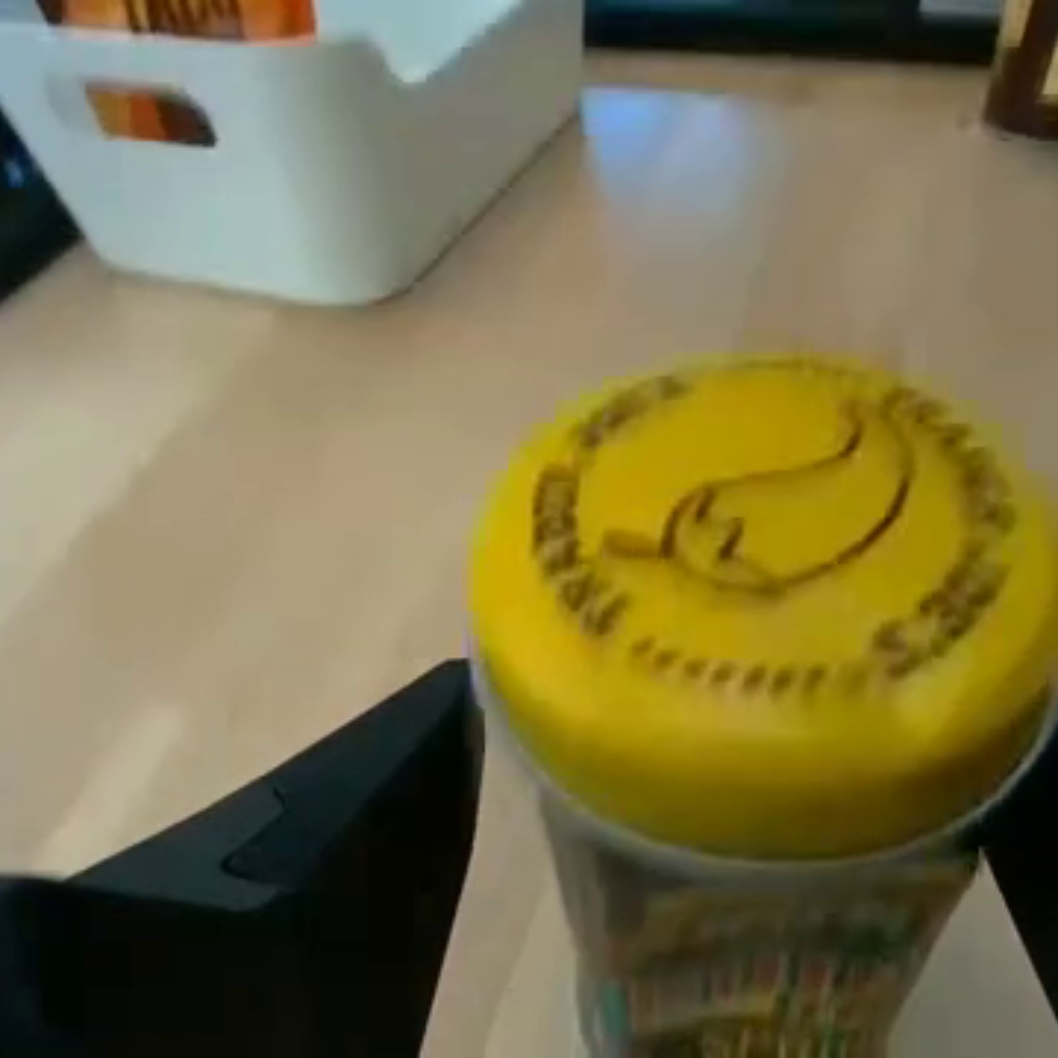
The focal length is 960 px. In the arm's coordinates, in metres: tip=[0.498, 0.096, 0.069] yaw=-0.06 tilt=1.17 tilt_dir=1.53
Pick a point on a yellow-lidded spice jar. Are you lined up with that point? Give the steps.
Yellow-lidded spice jar: at (771, 636)
Where the gripper would land if it went straight down: (698, 704)
Error right in the picture ~ 0.003 m
Error up in the picture ~ -0.024 m (measured parallel to the ground, though from here the point appears above the landing spot)
Picture right, in the arm's axes = (cos(yaw), sin(yaw)) = (cos(-0.06), sin(-0.06)) = (0.998, -0.060)
Picture up, in the arm's axes = (-sin(yaw), cos(yaw)) = (0.060, 0.998)
Move = error right * picture right + error up * picture up = 0.003 * (0.998, -0.060) + (-0.024) * (0.060, 0.998) = (0.002, -0.024) m
Target = tip + move = (0.498, 0.096) + (0.002, -0.024) = (0.500, 0.072) m
Length of the move = sqrt(0.002**2 + (-0.024)**2) = 0.024 m
Lined up (within 0.02 m)? 0.024 >= 0.02, so no
